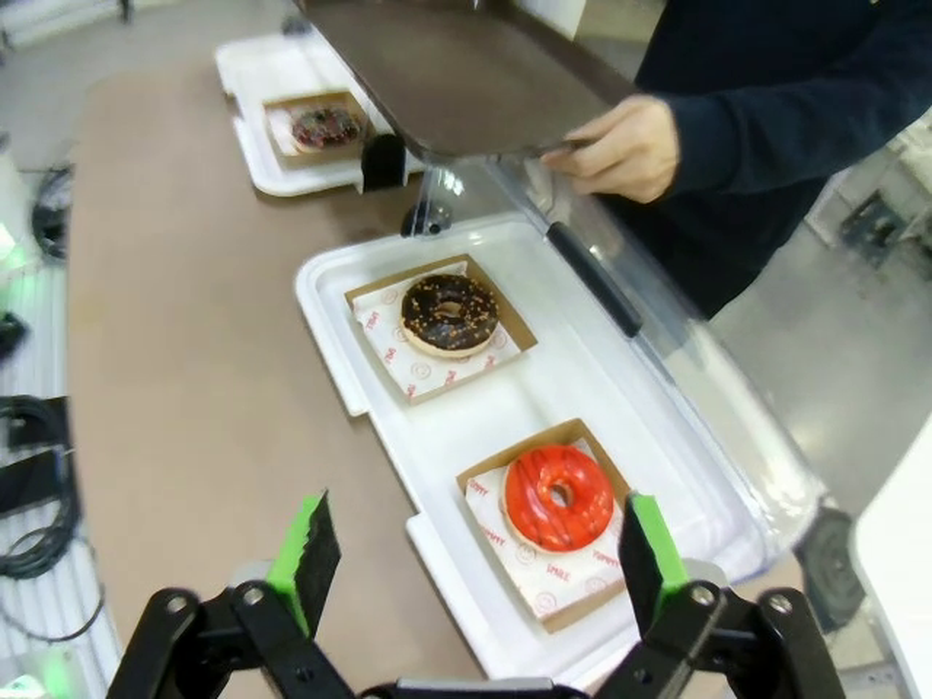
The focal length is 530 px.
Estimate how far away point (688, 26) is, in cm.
49.5
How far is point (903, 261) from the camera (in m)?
2.824
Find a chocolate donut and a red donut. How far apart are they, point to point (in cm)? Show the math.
Chocolate donut: at (447, 309), depth ≈ 49.7 cm
Red donut: at (548, 472), depth ≈ 41.2 cm
Difference across the image ≈ 16.1 cm
Depth difference = 49.7 − 41.2 = 8.5 cm
Distance = √(difference across the image² + depth difference²) = √(16.1² + 8.5²) = 18.2 cm
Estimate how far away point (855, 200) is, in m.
3.096
